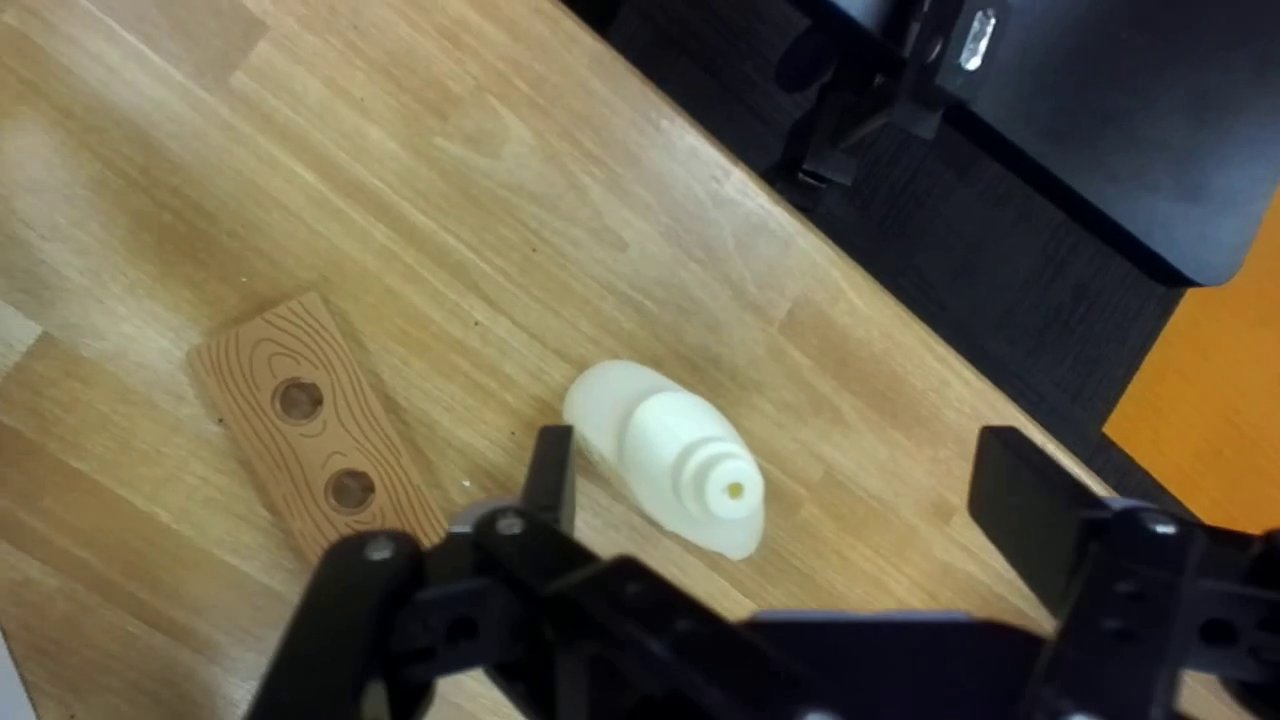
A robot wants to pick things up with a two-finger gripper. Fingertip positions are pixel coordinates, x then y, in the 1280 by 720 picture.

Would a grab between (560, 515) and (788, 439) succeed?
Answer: Yes

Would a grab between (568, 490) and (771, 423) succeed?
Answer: Yes

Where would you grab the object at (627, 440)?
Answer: [[587, 510], [767, 438]]

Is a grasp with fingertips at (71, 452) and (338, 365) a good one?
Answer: No

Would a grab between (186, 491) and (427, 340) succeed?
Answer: Yes

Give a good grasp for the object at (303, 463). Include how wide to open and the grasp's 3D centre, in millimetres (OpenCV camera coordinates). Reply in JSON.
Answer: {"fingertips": [[223, 488], [417, 386]], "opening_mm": 62, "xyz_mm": [-95, 22, 221]}

